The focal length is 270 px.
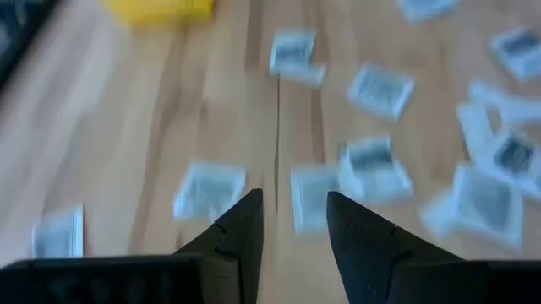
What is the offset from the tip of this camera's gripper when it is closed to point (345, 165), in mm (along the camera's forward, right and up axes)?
(136, 55, 9)

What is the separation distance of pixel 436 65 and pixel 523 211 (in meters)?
0.16

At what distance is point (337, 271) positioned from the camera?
20.7 centimetres

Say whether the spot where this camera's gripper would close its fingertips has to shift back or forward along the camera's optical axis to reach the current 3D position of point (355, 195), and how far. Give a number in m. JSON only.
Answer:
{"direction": "forward", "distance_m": 0.121}

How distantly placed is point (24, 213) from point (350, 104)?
13.42 inches

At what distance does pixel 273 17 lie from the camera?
1.164 ft

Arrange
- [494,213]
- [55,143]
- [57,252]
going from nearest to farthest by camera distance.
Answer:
[494,213]
[57,252]
[55,143]

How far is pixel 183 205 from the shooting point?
0.25 metres

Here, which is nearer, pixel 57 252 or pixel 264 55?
pixel 57 252

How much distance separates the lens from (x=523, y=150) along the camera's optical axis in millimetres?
230

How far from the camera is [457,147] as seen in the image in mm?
241

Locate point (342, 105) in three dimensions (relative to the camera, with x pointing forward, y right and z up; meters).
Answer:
(0.277, 0.071, 0.049)

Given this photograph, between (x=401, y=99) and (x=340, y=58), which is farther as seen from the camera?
(x=340, y=58)

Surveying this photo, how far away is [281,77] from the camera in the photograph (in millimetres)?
305

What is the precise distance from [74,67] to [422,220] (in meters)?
0.44

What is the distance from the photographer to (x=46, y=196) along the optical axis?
27.2 centimetres

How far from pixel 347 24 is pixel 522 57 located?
18.2 centimetres

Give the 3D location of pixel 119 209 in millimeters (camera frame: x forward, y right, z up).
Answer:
(255, -144, -52)

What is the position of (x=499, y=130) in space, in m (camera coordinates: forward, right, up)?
(0.243, 0.203, 0.021)

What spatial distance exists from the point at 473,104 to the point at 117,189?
35.3 cm

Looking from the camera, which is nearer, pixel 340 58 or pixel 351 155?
pixel 351 155

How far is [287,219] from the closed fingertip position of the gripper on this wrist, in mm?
126

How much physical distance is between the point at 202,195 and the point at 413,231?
180mm

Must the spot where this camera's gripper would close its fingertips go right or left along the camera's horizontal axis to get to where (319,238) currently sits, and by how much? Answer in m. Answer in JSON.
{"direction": "right", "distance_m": 0.028}

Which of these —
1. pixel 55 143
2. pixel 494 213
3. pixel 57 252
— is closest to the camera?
pixel 494 213

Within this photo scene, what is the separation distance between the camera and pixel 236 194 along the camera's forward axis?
0.25 m

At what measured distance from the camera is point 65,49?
380 mm
